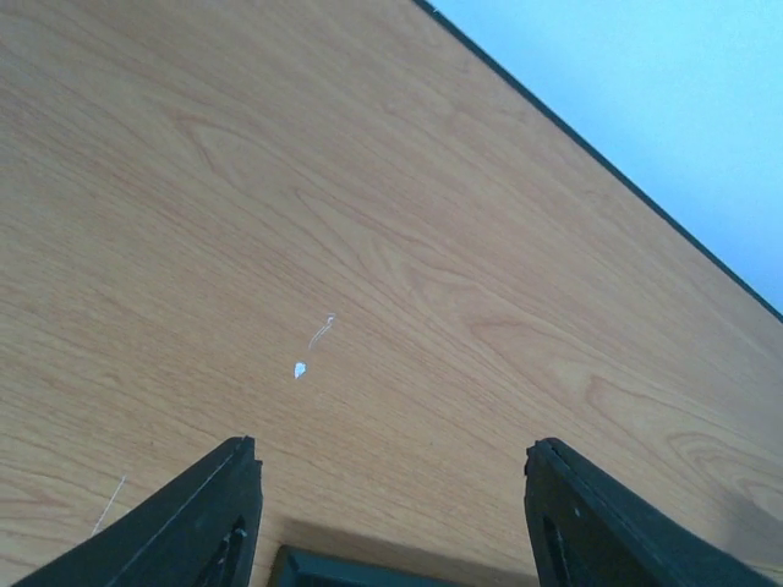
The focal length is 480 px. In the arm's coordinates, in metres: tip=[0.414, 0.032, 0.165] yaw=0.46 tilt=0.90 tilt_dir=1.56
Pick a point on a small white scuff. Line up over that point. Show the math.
Small white scuff: at (300, 368)
Going straight down, the gripper lands at: (235, 465)
Error right in the image ≈ 0.028 m
Error up in the image ≈ 0.047 m
Image right, in the arm's axes = (cos(yaw), sin(yaw)) = (cos(0.46), sin(0.46)) = (0.896, 0.444)
Image up, in the arm's axes = (-sin(yaw), cos(yaw)) = (-0.444, 0.896)
Move = error right × image right + error up × image up = 0.028 × (0.896, 0.444) + 0.047 × (-0.444, 0.896) = (0.004, 0.055) m
Target = tip + move = (0.414, 0.032) + (0.004, 0.055) = (0.418, 0.087) m
Distance to move = √(0.004² + 0.055²) = 0.055 m
Lined up to begin with (within 0.02 m)? 0.055 ≥ 0.02, so no
